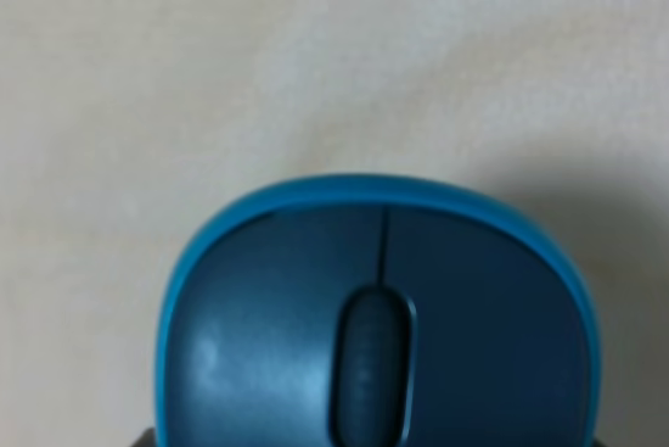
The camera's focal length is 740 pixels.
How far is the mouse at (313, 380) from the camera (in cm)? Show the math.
Real size ~ 5.8 cm
Edges: (156, 380), (599, 380)
Size in pixels = 599 - 156 = 443 px
Depth = focal length * real size / size in pixels = 740 * 5.8 / 443 = 9.7 cm
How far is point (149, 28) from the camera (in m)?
0.154
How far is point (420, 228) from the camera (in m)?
0.093
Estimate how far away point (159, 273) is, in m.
0.180
